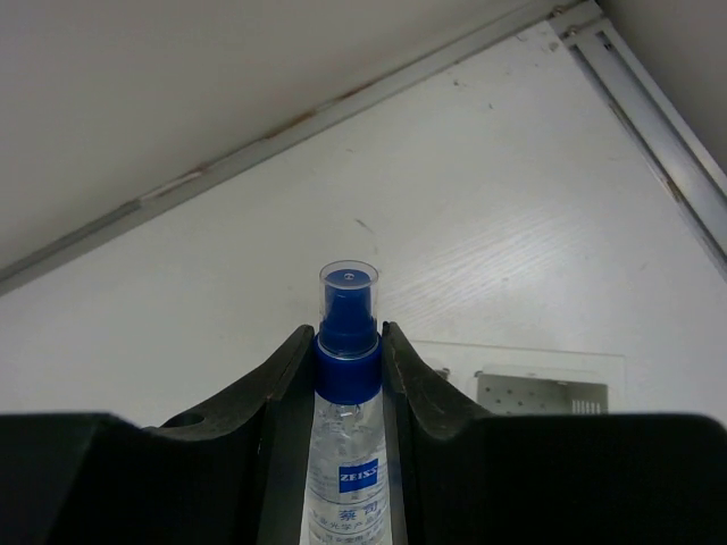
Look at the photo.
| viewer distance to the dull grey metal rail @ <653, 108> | 42.8 cm |
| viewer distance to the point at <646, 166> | 40.8 cm |
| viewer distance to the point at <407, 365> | 10.4 cm |
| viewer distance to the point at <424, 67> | 47.9 cm |
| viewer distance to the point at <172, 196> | 50.7 cm |
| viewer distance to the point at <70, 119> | 39.3 cm |
